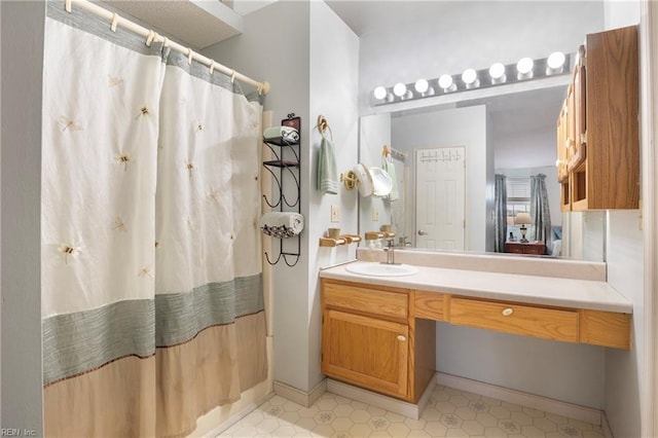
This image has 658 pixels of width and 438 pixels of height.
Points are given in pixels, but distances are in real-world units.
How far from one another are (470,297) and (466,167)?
36.7 inches

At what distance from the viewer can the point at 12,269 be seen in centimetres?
46

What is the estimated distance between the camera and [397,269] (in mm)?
2109

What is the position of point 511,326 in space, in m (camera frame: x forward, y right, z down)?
(1.48, 0.84, 0.49)

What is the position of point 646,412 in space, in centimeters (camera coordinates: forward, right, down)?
(104, 102, 62)

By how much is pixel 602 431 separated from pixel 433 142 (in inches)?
73.7

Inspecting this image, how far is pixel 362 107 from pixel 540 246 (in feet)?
5.08

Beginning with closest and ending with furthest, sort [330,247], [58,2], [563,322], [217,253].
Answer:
[58,2], [563,322], [217,253], [330,247]

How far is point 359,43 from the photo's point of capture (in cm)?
251

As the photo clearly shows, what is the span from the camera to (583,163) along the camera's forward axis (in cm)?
127

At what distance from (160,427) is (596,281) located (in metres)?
2.28

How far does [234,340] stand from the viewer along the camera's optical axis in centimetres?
179

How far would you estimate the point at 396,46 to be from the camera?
240 centimetres

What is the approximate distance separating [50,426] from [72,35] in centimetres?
139

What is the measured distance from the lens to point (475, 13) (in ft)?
7.00

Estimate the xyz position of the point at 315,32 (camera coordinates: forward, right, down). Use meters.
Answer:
(1.96, -0.08, -1.14)

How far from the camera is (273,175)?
204cm

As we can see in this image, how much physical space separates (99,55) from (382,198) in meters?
1.82

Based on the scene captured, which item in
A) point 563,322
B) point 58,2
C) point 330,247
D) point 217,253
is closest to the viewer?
point 58,2

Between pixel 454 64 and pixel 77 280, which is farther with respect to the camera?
pixel 454 64

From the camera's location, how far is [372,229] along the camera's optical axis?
2459 mm

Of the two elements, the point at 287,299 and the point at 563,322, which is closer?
the point at 563,322
